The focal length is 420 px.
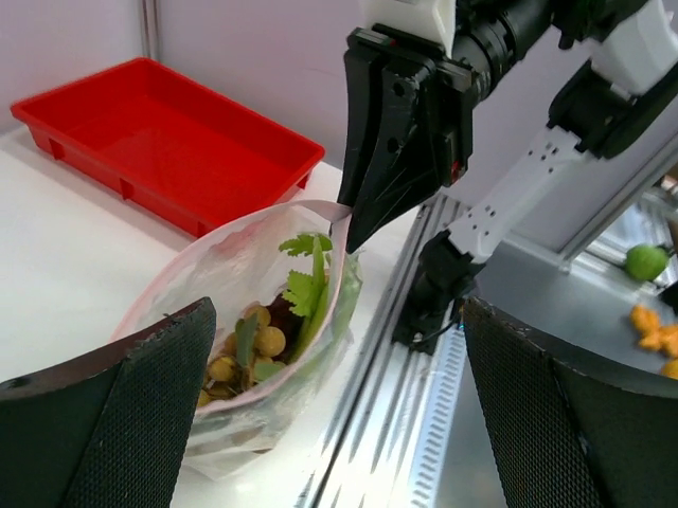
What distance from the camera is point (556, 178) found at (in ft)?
1.659

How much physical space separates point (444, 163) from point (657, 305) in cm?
86.8

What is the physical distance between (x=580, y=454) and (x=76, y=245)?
68.5 cm

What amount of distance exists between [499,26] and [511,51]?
1.7cm

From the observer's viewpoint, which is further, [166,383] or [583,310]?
[583,310]

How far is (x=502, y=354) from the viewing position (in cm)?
11.6

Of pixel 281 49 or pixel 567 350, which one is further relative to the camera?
pixel 281 49

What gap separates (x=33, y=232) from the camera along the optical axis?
59.8 centimetres

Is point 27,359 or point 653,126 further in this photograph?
point 653,126

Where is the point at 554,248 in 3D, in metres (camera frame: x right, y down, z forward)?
(0.453, -0.020, 0.881)

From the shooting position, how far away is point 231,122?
83.8 centimetres

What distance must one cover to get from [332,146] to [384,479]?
27.02 inches

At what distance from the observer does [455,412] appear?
58.3cm

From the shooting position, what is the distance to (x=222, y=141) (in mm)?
844

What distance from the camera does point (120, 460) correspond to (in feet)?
0.285

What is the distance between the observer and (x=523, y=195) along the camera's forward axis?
51.7 centimetres

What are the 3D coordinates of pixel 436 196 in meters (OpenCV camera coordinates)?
(0.208, -0.135, 0.915)

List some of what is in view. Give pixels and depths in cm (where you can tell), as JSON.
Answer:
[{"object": "bag", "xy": [209, 277]}, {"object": "green leek stalk", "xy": [316, 291], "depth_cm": 28.1}]
